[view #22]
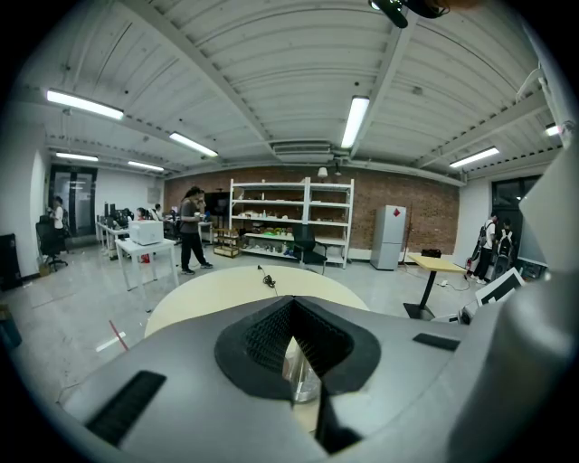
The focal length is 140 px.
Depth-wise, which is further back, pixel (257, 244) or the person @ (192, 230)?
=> Pixel (257, 244) is further away.
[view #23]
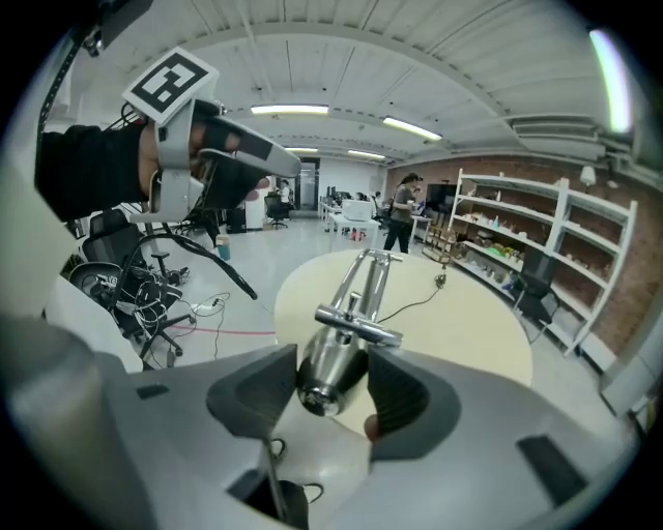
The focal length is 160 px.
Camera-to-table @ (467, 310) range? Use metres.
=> The table @ (467, 310) sits about 0.48 m away.
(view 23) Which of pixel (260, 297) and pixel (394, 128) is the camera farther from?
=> The more distant is pixel (394, 128).
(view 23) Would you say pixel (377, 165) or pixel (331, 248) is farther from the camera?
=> That would be pixel (377, 165).
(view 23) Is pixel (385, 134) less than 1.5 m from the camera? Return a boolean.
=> false
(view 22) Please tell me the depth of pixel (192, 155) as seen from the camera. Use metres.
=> 3.22 m from the camera.
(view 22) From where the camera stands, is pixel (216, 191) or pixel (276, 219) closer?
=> That would be pixel (276, 219).
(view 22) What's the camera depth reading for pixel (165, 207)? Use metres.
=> I'd say 4.65 m.
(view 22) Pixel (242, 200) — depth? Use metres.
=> It's roughly 3.24 m from the lens.
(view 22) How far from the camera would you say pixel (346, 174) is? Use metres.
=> Pixel (346, 174) sits about 3.25 m away.
